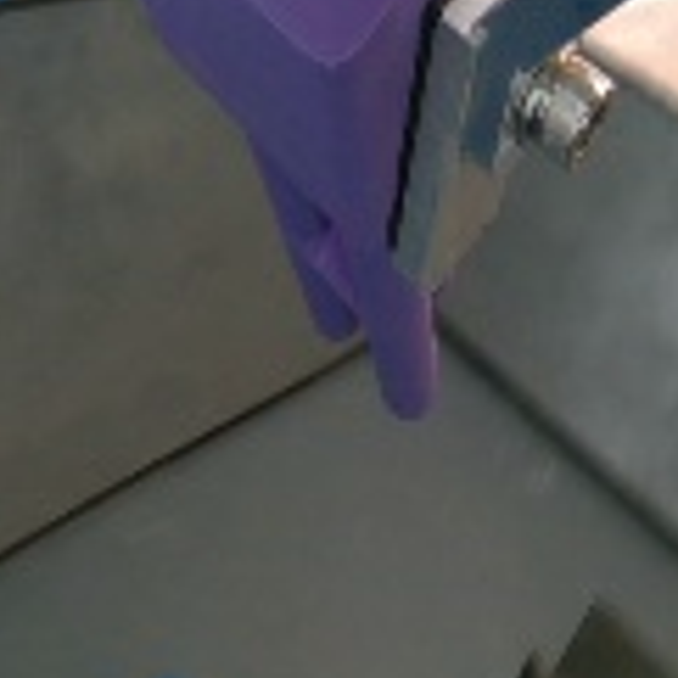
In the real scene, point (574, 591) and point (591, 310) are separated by 6.5 in, point to point.
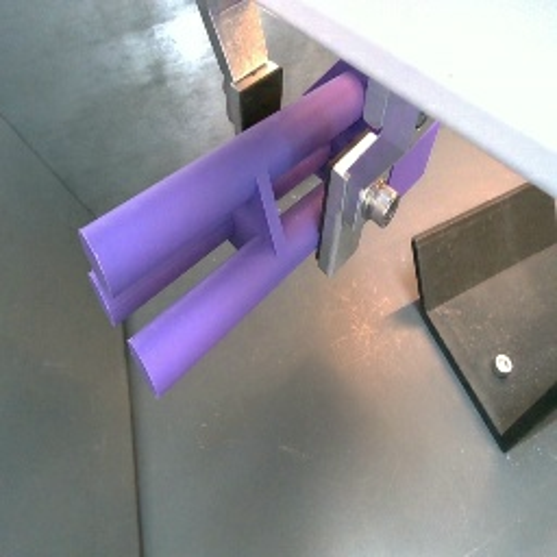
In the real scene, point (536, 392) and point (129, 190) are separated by 12.3 in, point to point.
